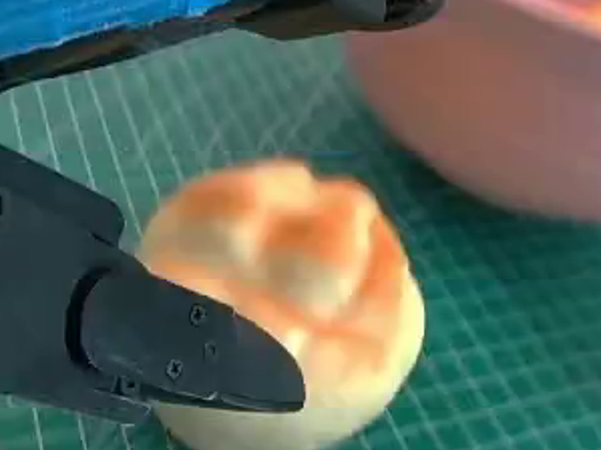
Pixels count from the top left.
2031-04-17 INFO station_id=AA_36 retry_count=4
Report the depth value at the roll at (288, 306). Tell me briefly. 0.176 meters from the camera.
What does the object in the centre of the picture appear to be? It appears to be a round bread roll, possibly an imitation one.
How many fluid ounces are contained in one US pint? 16 US fluid ounces
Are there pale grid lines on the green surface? Yes, the green surface is marked with pale grid lines.
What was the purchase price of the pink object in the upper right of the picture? The price of the pink object cannot be determined from the photo.
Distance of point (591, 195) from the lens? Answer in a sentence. That's 0.227 meters.
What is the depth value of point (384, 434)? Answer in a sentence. Point (384, 434) sits about 0.205 meters away.
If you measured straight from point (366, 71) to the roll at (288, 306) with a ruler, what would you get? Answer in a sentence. It's about 0.099 meters.
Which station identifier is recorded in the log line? AA_36
